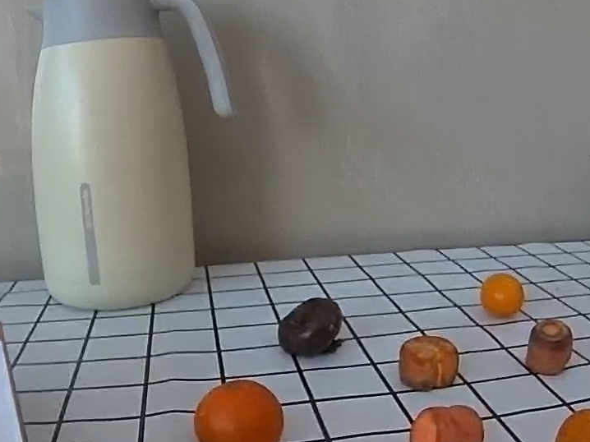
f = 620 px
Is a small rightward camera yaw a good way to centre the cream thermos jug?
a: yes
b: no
b
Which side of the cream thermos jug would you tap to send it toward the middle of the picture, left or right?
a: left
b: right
a
